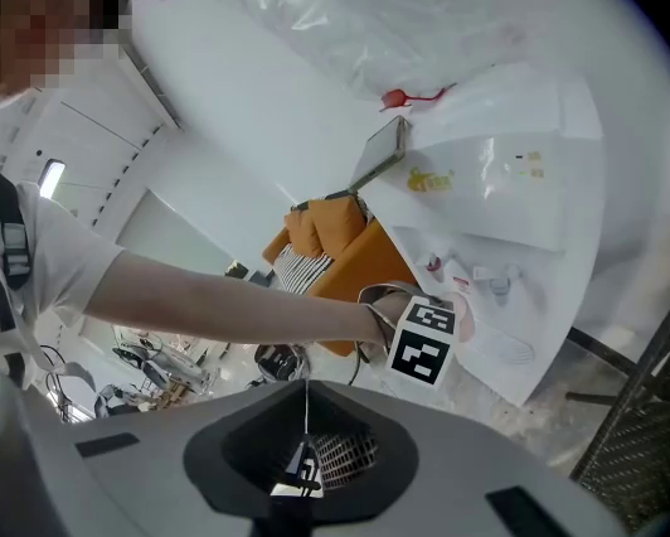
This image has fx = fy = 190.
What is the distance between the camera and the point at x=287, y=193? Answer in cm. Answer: 183 centimetres
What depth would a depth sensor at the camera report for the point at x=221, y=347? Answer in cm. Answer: 239 centimetres
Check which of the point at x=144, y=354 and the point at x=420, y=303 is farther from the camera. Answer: The point at x=144, y=354
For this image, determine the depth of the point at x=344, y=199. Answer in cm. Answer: 85 centimetres
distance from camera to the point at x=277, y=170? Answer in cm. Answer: 146 centimetres
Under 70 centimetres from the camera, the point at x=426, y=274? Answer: Yes
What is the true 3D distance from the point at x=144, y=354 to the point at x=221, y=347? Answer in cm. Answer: 110 centimetres
